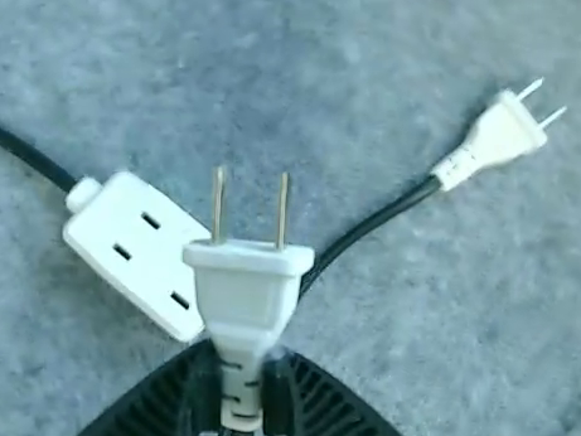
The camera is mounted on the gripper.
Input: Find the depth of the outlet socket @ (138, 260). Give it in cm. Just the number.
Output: 16.0
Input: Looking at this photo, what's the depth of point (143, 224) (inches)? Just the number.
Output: 6.4
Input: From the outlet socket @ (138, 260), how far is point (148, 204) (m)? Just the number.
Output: 0.016
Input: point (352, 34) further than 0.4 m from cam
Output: no
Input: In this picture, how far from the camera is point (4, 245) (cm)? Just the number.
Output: 17.3
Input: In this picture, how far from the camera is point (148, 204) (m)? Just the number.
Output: 0.164
